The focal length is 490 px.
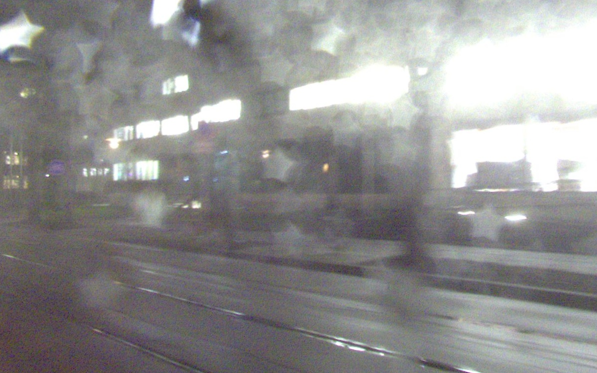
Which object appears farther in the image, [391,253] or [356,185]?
[356,185]

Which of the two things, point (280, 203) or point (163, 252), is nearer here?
point (163, 252)

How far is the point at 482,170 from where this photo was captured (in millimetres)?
21250

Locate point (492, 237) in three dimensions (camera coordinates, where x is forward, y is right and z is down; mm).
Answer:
(13219, 5286, 1346)

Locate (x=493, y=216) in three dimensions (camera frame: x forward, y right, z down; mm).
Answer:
(14828, 5946, 879)

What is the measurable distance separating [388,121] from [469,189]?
6525mm

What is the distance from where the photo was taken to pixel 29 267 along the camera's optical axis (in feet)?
32.9

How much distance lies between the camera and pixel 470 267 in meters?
9.05

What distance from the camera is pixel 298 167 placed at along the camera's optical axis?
27123mm

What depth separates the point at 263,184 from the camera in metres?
28.7

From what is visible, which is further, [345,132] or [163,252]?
[345,132]

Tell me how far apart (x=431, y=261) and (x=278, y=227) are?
1005cm

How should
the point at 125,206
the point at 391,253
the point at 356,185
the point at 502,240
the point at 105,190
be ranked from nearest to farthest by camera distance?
the point at 391,253, the point at 502,240, the point at 356,185, the point at 125,206, the point at 105,190

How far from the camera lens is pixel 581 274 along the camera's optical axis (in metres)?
8.27

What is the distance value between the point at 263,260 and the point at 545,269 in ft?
19.7

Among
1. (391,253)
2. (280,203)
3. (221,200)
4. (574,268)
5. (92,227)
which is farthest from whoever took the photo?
(221,200)

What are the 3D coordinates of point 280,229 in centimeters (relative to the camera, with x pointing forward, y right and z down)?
(1852, -67, 154)

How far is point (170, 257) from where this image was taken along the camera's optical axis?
11.8 metres

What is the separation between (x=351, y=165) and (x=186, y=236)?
33.4 ft

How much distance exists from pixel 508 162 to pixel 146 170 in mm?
29238

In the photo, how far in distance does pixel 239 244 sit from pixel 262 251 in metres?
1.57

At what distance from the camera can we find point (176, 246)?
14.4 meters

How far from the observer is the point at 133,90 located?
42726 mm
